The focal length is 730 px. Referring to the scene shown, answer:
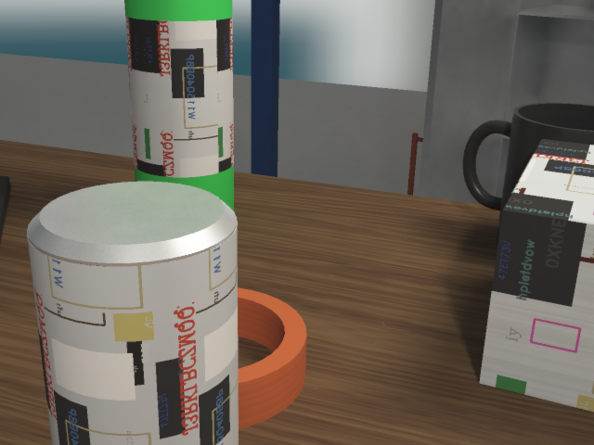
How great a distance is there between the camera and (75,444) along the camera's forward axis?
0.772 ft

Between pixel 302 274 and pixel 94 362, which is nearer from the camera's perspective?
pixel 94 362

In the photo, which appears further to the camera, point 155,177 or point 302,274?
point 155,177

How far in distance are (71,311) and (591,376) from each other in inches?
9.48

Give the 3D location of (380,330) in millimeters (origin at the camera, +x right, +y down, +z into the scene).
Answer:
(47, 61, 412)

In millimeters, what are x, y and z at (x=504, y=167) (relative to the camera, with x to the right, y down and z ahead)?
(490, -130, 1734)

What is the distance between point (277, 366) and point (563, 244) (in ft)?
0.453

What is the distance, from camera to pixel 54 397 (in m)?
0.236

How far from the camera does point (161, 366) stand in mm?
222

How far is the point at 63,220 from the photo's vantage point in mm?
226

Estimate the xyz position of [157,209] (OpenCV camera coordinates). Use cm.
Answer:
(-4.5, -0.4, 23.6)

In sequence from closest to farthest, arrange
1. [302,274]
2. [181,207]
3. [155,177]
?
[181,207], [302,274], [155,177]

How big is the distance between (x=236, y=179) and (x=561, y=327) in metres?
0.378

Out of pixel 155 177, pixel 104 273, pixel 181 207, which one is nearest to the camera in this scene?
pixel 104 273

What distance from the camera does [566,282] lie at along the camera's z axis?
1.080 feet

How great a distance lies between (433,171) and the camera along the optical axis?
4.566 ft

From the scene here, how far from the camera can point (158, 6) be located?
490 millimetres

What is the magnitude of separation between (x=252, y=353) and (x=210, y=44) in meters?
0.230

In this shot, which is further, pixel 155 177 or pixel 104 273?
pixel 155 177

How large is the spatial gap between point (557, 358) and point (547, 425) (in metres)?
0.031

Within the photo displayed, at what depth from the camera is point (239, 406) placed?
1.060 ft

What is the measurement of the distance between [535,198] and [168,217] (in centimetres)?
19.0

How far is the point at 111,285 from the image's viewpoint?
0.209 metres
